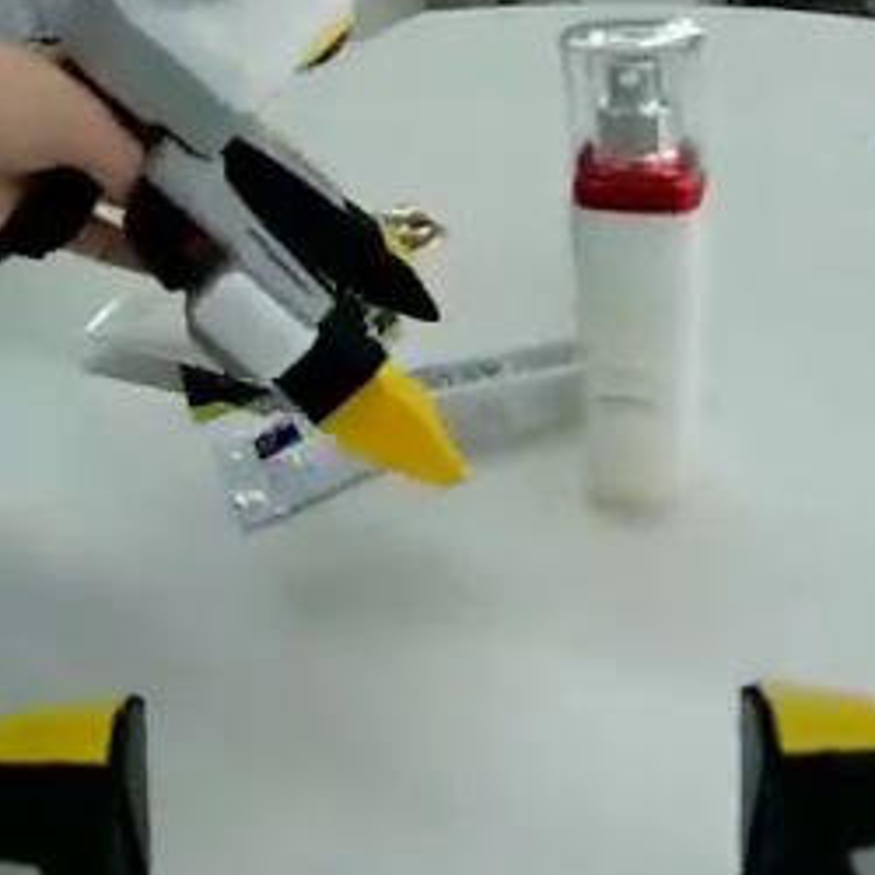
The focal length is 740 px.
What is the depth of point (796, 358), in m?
0.31
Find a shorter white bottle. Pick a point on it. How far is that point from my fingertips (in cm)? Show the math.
Where the fingertips would meet: pixel (502, 672), depth ≈ 12.8 cm
Shorter white bottle: pixel (631, 71), depth ≈ 17.9 cm
Ahead = object depth - fingertip depth = 17.9 - 12.8 = 5.1 cm
Right of the fingertips ≈ 3.9 cm
Down from the fingertips ≈ -13.5 cm
Total distance = √(ahead² + right² + down²) = √(5.1² + 3.9² + (-13.5)²) = 14.9 cm
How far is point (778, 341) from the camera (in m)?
0.32
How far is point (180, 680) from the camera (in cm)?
23.1
